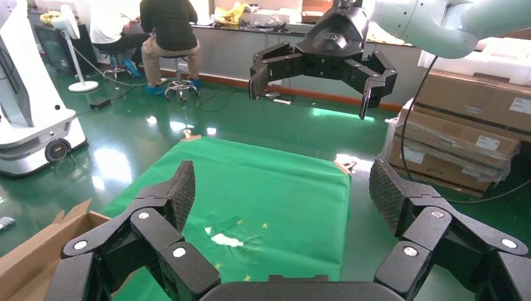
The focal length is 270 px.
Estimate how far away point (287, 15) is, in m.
3.23
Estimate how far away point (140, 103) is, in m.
3.10
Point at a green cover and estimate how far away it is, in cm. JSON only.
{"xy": [273, 194], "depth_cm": 73.7}
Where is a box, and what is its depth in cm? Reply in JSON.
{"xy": [483, 103], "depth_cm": 150.9}
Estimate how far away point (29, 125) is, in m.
1.97
